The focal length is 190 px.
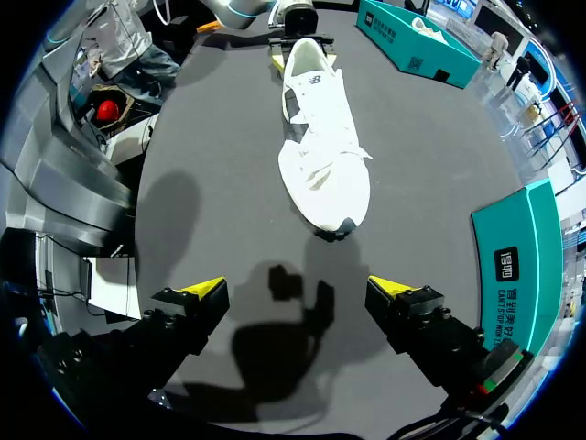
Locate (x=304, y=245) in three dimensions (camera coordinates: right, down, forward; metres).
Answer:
(0.012, 0.044, 0.252)

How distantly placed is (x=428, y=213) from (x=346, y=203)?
16.7 centimetres

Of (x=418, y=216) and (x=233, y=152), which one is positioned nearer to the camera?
(x=418, y=216)

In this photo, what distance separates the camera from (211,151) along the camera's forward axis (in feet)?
0.973

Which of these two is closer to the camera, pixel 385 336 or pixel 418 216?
pixel 385 336

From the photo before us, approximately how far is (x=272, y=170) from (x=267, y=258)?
0.418 ft

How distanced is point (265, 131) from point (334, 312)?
0.294 metres

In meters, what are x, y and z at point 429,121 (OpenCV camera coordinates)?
(0.292, -0.195, 0.313)

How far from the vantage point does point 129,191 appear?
50.4 centimetres

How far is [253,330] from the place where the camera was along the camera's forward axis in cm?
22.0

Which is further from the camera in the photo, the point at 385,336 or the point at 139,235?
the point at 139,235

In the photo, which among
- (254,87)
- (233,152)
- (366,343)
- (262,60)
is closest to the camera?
(366,343)

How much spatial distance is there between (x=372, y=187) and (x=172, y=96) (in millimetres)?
499

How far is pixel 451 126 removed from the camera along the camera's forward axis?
313 millimetres

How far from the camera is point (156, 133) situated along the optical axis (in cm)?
31.9

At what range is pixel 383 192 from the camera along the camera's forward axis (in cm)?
27.0

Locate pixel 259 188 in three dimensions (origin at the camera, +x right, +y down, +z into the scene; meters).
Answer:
(-0.051, -0.033, 0.275)

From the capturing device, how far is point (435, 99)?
338mm

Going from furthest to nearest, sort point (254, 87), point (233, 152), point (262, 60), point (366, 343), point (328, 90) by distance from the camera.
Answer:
point (262, 60) > point (254, 87) > point (233, 152) > point (328, 90) > point (366, 343)

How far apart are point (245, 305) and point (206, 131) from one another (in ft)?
0.983

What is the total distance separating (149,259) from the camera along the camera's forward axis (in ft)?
0.809

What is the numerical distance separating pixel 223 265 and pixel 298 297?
0.108 meters

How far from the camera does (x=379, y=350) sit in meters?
0.205
